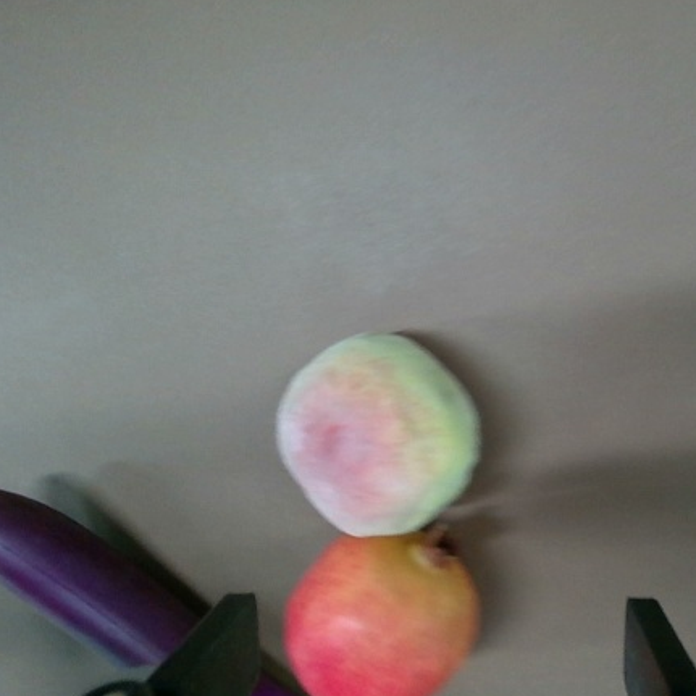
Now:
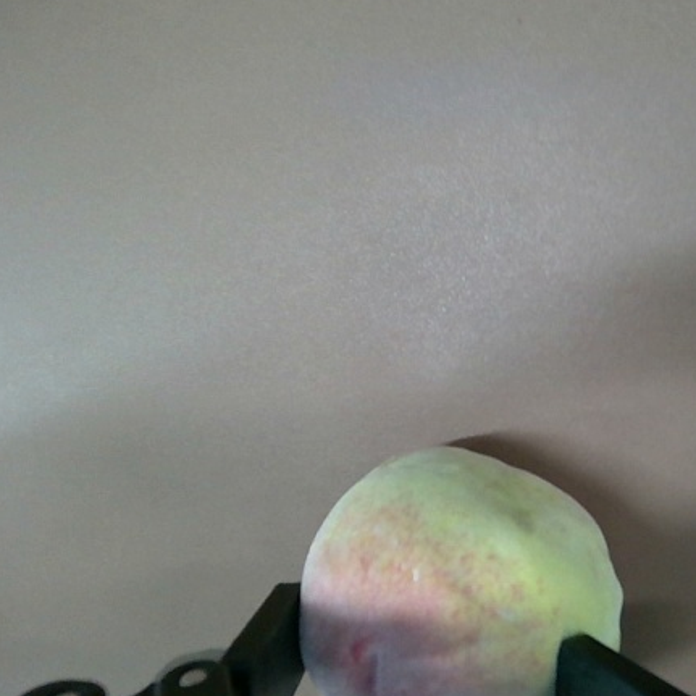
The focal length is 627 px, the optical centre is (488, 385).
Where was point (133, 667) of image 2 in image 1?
[126, 512]
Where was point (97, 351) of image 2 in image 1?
[114, 264]
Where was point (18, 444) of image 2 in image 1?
[35, 336]
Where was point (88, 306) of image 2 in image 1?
[108, 229]
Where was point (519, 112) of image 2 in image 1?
[440, 121]
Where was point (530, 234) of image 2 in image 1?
[444, 200]
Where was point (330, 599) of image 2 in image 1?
[318, 405]
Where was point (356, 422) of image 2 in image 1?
[319, 320]
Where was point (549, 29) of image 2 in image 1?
[461, 71]
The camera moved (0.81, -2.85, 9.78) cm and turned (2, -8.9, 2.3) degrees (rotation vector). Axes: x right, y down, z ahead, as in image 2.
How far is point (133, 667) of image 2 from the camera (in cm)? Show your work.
Match in image 1: (126, 512)
Lens distortion: small
Without the rotation = (126, 512) rotated by (-2, 8.9, -2.3) degrees = (249, 537)
Shift in y = 537 - 667 = -130 px
Pixels from centre = 537 - 385 = 152 px
Depth = (focal length × move down - pixels from centre × move ahead) / shift = (627 × (-2.85) - 152 × 9.78) / (-130) = (-1786.95 - 1486.56) / (-130) = -3273.51 / (-130) = 25.2 cm
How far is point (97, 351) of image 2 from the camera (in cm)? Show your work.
Match in image 1: (114, 264)
Lens distortion: small
Without the rotation = (114, 264) rotated by (-2, 8.9, -2.3) degrees = (234, 307)
Shift in x = 234 - 97 = 137 px
Pixels from centre = 234 - 488 = -254 px
Depth = (focal length × move right - pixels from centre × move ahead) / shift = (627 × 0.81 - (-254) × 9.78) / 137 = (507.87 - (-2484.12)) / 137 = 2991.99 / 137 = 21.8 cm
